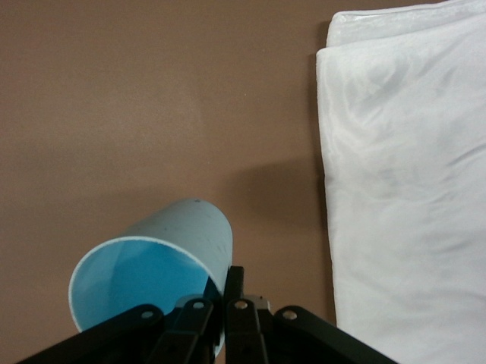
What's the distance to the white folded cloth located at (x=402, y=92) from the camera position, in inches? 10.4 in
